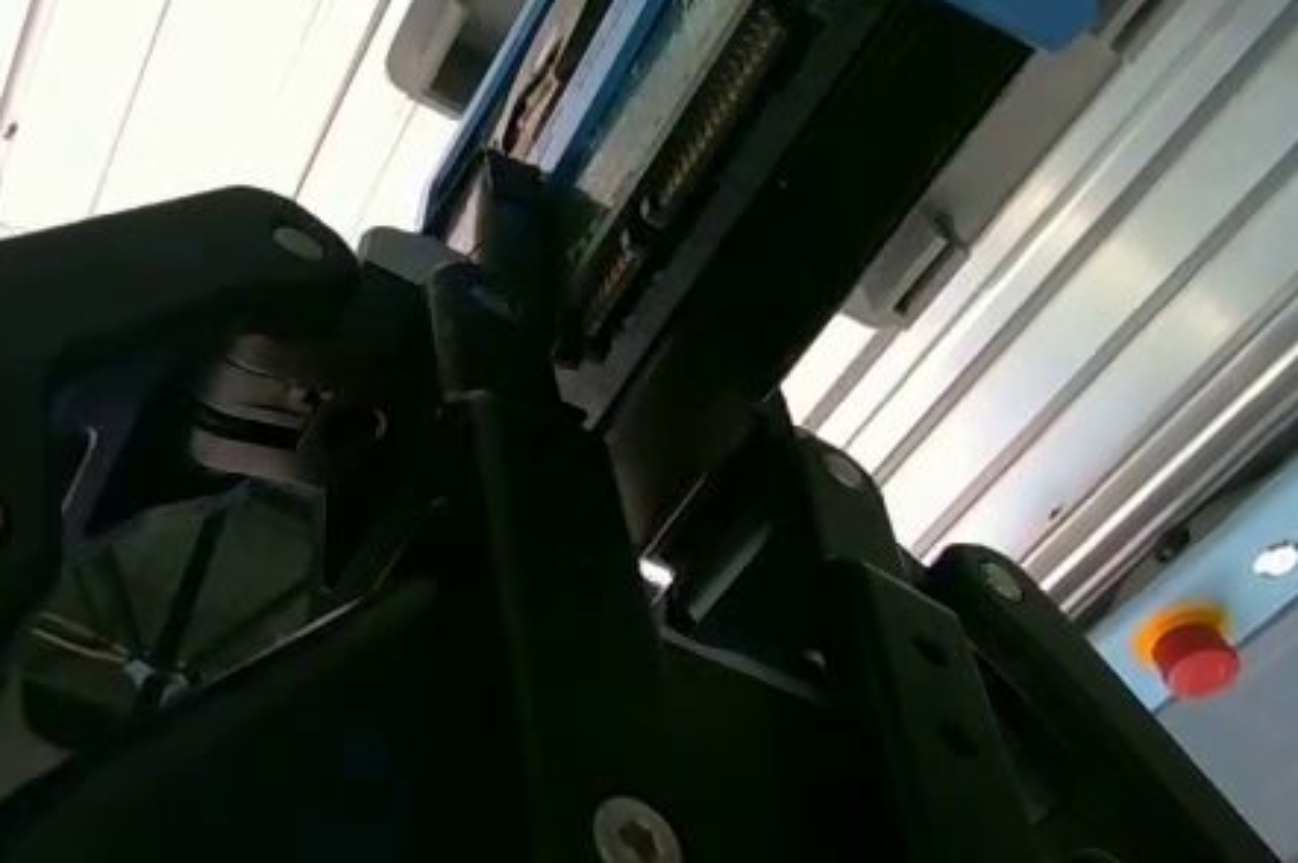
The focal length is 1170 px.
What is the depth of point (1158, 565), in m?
0.472
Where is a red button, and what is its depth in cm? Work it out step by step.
Position in the image: (1193, 656)
Opposite edges: (1178, 627), (1215, 691)
Apparent span = √((1215 − 1178)² + (691 − 627)²) = 74 px
Actual span ≈ 2.8 cm
Depth = focal length × actual span ÷ apparent span = 1170 × 2.8 ÷ 74 = 44.3 cm
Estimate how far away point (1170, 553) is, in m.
0.468
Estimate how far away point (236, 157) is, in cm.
41.2
